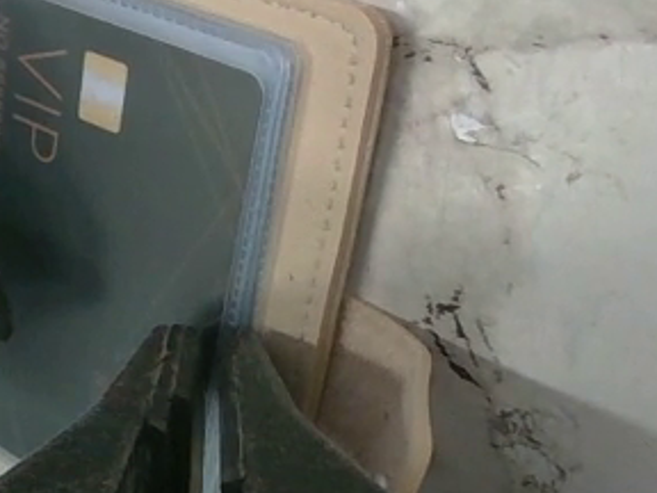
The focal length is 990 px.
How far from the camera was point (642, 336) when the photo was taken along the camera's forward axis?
0.122m

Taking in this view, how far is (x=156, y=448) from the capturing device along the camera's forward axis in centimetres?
9.8

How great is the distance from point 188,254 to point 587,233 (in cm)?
5.9

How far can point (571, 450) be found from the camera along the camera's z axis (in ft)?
0.428

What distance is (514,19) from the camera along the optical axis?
0.122 metres

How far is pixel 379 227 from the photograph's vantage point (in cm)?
13.8

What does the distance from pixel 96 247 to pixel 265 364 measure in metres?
0.049

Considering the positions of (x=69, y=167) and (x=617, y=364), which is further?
(x=69, y=167)

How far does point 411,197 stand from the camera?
0.441ft

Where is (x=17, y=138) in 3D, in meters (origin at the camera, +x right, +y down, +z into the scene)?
(-0.053, -0.018, 0.164)

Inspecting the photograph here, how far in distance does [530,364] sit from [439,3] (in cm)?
4.8

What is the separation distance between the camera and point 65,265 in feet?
0.538

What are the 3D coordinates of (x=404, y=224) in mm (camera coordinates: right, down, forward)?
(10, -3, 136)

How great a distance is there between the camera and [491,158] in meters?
0.127

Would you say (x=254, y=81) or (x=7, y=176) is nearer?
(x=254, y=81)

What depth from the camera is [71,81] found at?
0.156 meters

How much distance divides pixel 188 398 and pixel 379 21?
0.178 feet

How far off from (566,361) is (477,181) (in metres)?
0.025

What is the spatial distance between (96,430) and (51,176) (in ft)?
0.240

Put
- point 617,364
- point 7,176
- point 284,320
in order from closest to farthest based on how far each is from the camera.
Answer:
point 617,364
point 284,320
point 7,176

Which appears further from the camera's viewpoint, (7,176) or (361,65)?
(7,176)

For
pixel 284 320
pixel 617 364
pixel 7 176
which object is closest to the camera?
pixel 617 364

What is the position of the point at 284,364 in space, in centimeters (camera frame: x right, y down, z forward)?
(-0.7, 1.7, 14.6)
